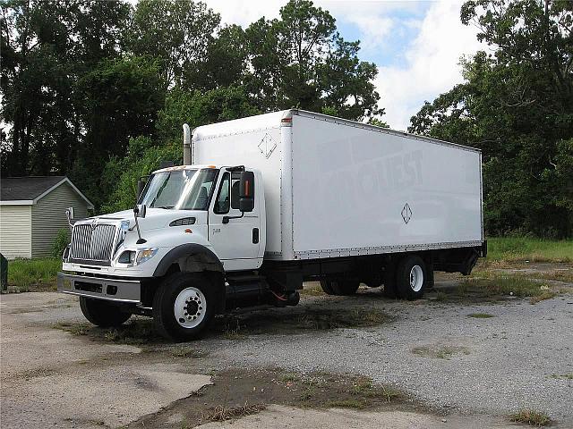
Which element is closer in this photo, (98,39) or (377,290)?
(377,290)

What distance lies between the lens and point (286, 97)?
4725cm

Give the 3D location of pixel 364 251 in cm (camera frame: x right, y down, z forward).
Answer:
(158, 75, 1200)

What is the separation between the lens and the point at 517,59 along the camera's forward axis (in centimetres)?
3384

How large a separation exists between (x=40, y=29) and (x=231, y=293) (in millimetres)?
32949

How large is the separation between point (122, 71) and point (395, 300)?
27.5 meters

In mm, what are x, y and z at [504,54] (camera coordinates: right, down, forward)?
(12326, -9036, 33656)

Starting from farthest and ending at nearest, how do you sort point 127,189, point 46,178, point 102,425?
point 46,178 > point 127,189 > point 102,425

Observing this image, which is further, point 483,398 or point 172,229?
point 172,229

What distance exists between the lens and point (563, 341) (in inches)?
345

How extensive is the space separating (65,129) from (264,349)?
33466mm

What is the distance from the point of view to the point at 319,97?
47375mm

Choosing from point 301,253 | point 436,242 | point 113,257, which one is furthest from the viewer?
point 436,242

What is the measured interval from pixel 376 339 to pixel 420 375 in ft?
7.16

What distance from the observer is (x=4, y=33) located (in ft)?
119

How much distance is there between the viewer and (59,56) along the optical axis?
3697 centimetres

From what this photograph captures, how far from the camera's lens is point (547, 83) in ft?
115

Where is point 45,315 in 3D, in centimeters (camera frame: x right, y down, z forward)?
(-479, 200, 1181)

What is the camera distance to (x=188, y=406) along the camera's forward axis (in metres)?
5.80

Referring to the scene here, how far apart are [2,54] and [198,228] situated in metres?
30.6

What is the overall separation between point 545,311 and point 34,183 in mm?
25778

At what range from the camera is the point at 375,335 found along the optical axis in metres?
9.38

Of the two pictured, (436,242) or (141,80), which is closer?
(436,242)
